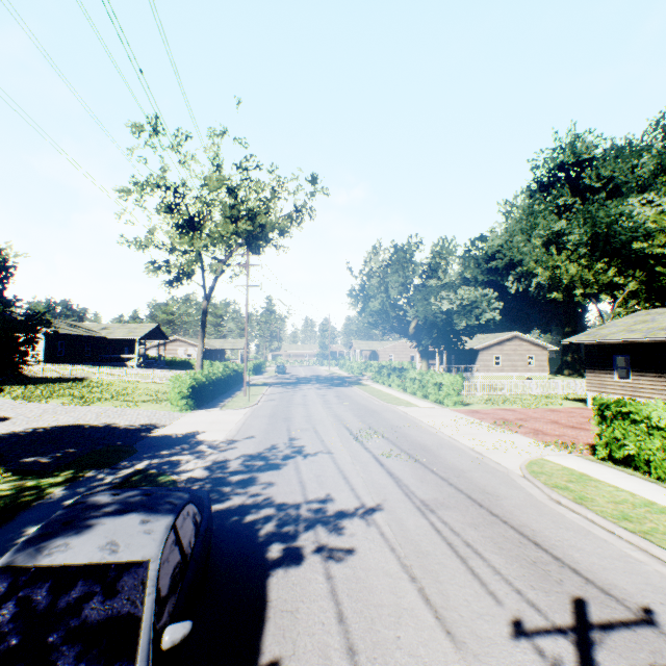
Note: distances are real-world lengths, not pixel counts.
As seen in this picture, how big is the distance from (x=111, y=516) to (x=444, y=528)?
593 cm

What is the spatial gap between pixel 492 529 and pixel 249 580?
4.78m

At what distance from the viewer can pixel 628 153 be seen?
5059cm

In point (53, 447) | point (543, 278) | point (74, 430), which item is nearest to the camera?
point (53, 447)

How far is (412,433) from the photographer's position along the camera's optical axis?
14.7 m

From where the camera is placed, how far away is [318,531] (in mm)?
6598

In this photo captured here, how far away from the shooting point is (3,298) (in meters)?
8.82

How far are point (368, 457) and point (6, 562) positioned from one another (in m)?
9.53

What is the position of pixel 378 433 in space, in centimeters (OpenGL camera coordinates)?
(199, -442, -1466)

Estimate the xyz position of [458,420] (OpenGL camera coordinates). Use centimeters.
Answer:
(655, -460, -1741)

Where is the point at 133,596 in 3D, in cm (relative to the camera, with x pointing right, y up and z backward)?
(-174, -231, -291)

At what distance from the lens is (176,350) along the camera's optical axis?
61.6 metres

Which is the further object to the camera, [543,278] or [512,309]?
[512,309]

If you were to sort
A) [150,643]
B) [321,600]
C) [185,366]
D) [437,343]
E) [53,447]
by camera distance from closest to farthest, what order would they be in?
[150,643], [321,600], [53,447], [437,343], [185,366]

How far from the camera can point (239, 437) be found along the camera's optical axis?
13812mm

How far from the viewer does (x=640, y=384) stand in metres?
19.0

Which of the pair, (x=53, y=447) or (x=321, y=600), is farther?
(x=53, y=447)

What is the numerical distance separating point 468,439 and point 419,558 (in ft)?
28.9

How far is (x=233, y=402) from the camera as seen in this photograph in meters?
23.3

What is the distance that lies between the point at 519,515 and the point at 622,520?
1942 mm

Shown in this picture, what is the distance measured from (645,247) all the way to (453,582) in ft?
174

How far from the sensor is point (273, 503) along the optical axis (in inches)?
308

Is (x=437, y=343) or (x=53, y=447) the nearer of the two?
(x=53, y=447)
